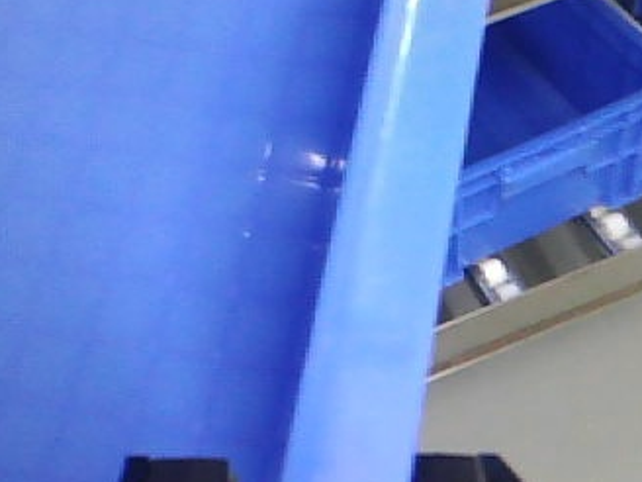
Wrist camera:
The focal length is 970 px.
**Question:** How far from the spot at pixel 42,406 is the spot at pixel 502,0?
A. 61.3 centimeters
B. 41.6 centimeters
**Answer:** B

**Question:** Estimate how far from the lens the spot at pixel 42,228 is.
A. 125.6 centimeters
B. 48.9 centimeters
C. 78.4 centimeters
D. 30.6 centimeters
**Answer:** D

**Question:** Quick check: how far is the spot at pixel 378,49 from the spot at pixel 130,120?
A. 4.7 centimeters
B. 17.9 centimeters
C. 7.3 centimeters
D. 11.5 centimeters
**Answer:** B

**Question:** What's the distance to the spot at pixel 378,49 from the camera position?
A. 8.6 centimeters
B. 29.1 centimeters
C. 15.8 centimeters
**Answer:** C

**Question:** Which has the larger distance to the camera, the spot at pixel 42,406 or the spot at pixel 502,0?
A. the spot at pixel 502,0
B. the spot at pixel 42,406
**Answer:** A

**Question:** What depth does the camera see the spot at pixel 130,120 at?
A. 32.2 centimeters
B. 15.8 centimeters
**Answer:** A

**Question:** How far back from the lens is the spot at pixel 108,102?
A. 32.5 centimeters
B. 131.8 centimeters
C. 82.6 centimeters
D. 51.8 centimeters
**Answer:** A

